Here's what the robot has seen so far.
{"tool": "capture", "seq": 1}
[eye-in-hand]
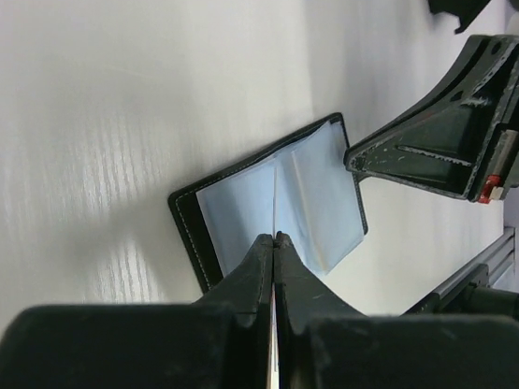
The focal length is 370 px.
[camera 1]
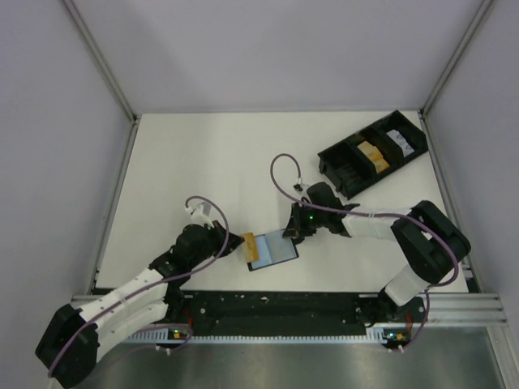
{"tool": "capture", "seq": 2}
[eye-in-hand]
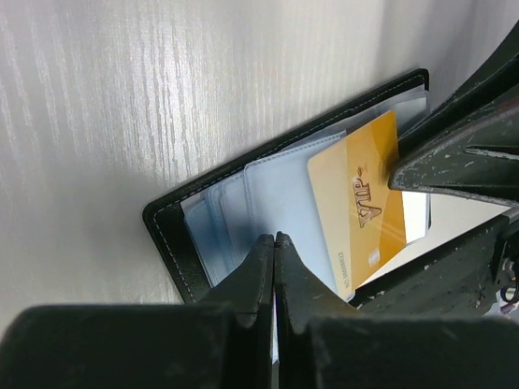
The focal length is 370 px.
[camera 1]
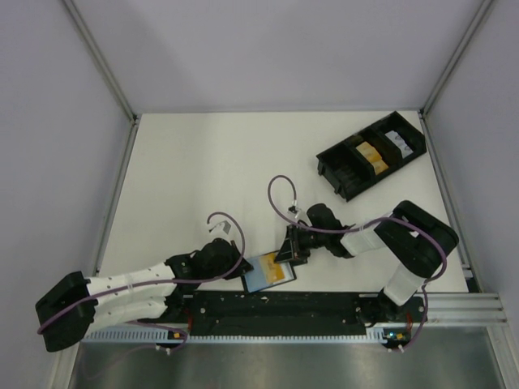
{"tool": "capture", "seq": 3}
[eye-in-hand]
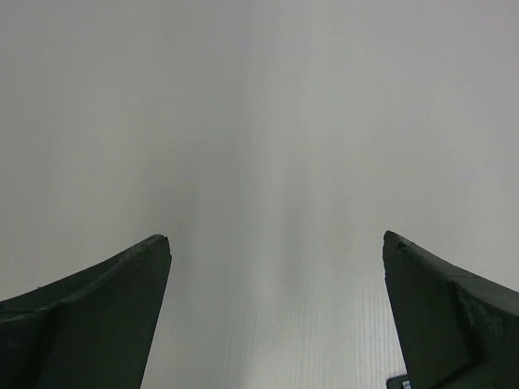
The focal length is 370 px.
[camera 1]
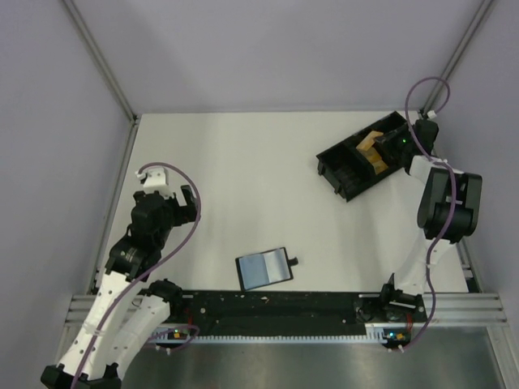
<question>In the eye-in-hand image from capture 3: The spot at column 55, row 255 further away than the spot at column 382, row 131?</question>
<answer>no</answer>
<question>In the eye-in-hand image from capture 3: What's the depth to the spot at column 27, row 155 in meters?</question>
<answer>~0.346 metres</answer>
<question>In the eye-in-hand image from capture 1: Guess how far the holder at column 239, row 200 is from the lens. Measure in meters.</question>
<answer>~0.209 metres</answer>
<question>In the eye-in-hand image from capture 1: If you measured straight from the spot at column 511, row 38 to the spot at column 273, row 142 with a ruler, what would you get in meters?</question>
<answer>~0.148 metres</answer>
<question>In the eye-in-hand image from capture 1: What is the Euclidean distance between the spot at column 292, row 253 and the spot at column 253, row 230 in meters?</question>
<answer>~0.098 metres</answer>
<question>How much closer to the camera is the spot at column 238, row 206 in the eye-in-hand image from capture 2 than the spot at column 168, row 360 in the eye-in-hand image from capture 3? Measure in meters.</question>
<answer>0.170 metres</answer>
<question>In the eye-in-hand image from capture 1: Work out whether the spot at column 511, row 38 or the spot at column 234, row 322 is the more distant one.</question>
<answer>the spot at column 511, row 38</answer>
